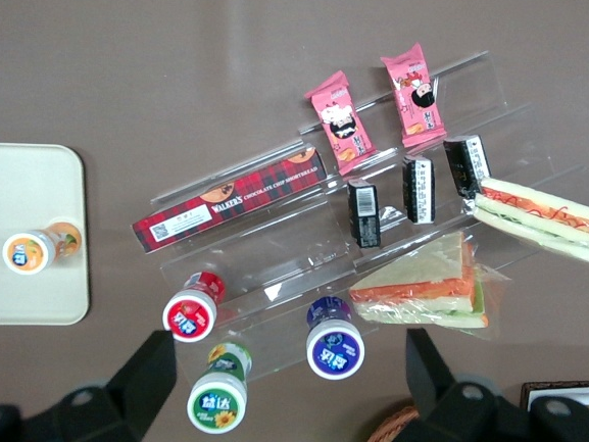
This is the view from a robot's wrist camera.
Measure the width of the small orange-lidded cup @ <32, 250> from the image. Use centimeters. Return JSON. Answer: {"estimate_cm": 4.9}
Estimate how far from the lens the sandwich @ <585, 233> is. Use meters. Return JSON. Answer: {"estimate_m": 0.369}
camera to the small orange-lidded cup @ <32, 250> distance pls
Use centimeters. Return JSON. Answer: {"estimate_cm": 48.7}
